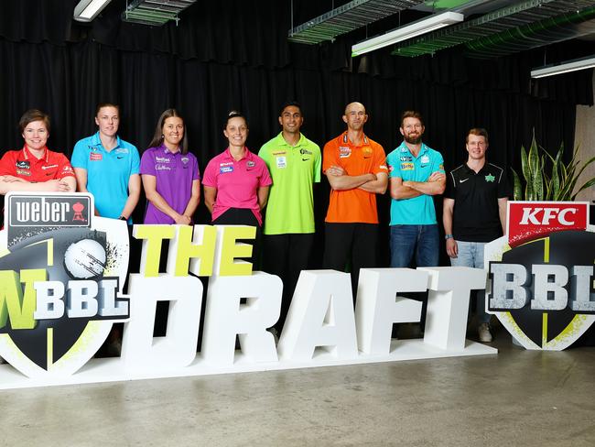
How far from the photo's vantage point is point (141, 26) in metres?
5.07

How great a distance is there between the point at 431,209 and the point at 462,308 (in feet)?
3.36

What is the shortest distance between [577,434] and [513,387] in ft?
2.41

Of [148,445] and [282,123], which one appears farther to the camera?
[282,123]

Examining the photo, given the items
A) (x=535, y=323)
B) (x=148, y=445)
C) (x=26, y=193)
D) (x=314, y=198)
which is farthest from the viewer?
(x=314, y=198)

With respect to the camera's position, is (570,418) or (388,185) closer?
(570,418)

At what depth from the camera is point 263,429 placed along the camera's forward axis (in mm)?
2910

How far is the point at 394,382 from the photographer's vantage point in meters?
3.71

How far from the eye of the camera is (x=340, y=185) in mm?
4949

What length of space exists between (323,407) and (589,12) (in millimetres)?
3858

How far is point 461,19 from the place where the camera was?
15.5 feet

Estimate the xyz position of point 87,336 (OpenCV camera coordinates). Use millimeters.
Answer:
(-1213, 653, 3713)

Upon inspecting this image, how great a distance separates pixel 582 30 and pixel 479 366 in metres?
3.16

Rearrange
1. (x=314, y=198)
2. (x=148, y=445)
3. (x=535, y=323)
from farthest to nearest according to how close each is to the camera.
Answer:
(x=314, y=198), (x=535, y=323), (x=148, y=445)

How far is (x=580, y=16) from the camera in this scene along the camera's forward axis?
203 inches

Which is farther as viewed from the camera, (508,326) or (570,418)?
(508,326)

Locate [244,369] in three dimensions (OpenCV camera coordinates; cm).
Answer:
(-32, 88, 389)

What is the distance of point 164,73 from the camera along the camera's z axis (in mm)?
5266

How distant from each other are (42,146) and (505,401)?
3322 millimetres

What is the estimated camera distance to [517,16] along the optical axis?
5.19m

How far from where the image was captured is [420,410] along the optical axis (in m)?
3.20

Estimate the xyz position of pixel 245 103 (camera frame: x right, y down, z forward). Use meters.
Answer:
(-0.45, -1.04, 5.57)

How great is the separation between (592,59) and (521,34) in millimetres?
1010
